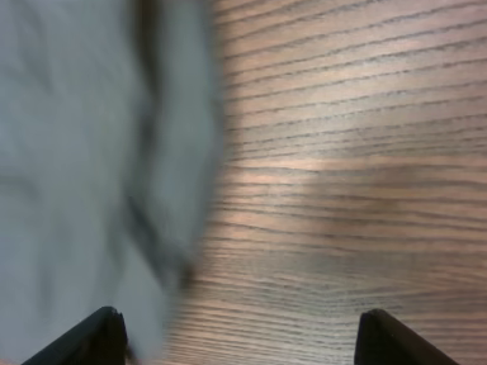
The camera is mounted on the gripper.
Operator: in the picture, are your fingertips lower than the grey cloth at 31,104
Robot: Yes.
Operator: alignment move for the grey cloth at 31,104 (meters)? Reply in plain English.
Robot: The in-plane displacement between the gripper axis and the grey cloth at 31,104 amounts to 0.144 meters left and 0.002 meters up.
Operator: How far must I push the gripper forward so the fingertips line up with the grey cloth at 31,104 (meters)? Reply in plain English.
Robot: The approach depth from the fingertips to the grey cloth at 31,104 is about 0.203 meters.
